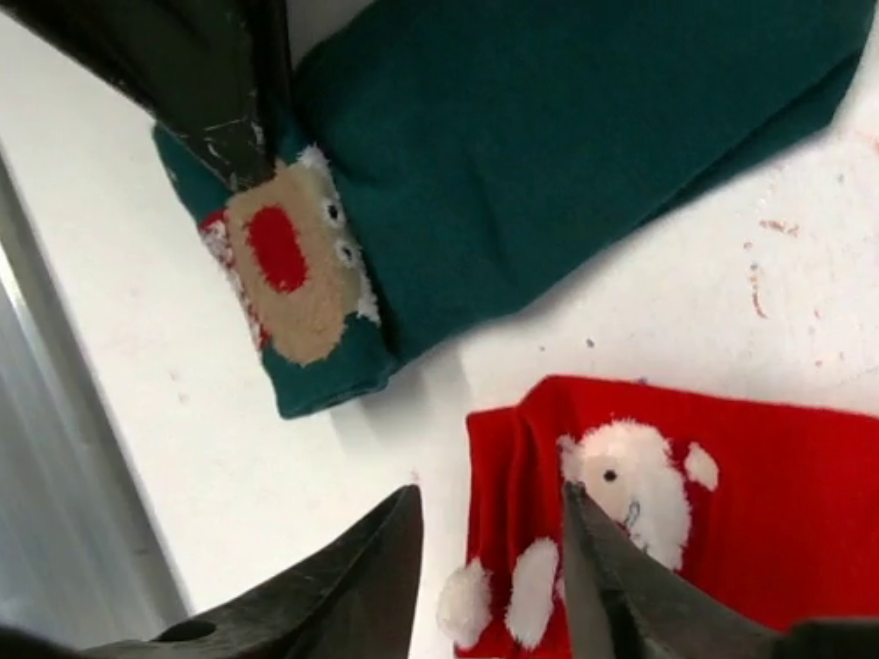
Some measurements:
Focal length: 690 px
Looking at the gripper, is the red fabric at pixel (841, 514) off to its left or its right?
Right!

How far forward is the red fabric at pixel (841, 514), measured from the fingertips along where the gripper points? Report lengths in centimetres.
The red fabric at pixel (841, 514): 1.2 centimetres.

